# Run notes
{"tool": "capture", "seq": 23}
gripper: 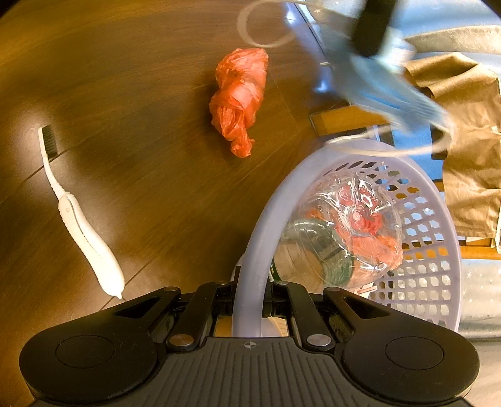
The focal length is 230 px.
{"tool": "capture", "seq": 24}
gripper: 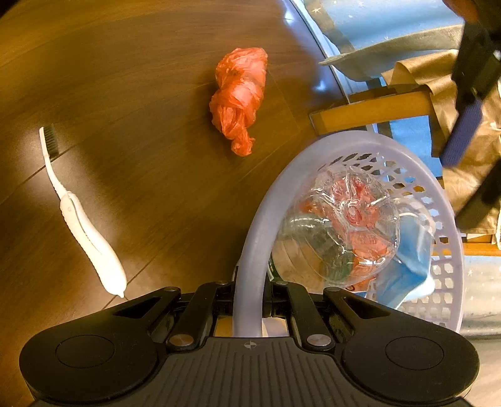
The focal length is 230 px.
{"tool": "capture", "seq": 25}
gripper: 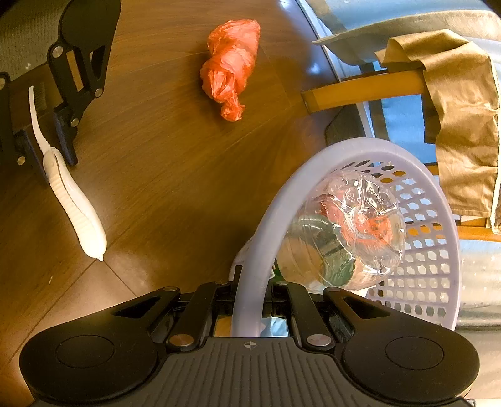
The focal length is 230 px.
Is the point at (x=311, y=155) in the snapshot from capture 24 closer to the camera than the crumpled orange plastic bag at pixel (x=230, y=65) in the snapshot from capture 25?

Yes.

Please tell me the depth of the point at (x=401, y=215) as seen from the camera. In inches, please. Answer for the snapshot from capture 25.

Roughly 7.5 inches.

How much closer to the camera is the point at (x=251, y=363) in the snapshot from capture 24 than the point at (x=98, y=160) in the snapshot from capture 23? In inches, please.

5.5 inches.

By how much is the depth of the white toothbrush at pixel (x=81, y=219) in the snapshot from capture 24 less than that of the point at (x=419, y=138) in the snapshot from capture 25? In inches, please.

18.6 inches.

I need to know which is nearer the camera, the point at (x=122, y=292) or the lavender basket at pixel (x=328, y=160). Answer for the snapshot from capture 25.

The lavender basket at pixel (x=328, y=160).

